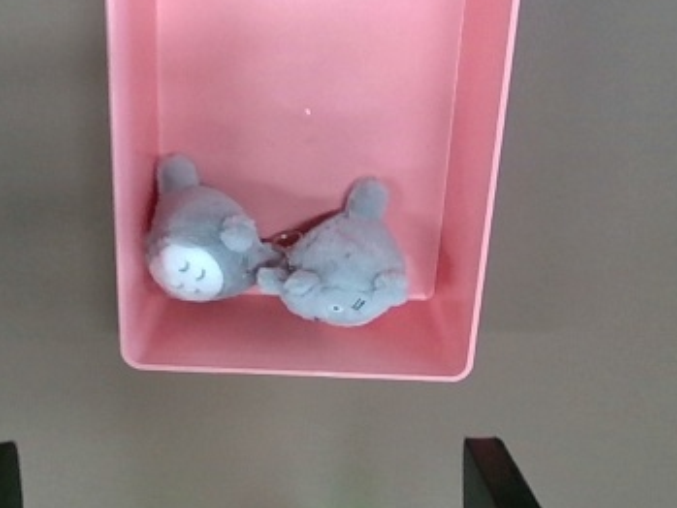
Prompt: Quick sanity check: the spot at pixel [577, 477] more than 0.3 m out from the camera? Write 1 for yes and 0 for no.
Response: 1

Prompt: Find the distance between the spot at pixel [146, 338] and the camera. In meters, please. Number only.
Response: 0.545

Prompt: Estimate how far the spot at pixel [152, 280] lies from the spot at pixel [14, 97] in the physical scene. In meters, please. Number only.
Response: 0.171

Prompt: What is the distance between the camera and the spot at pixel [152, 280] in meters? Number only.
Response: 0.571

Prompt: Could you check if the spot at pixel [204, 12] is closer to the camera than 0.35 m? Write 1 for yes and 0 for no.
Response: 0

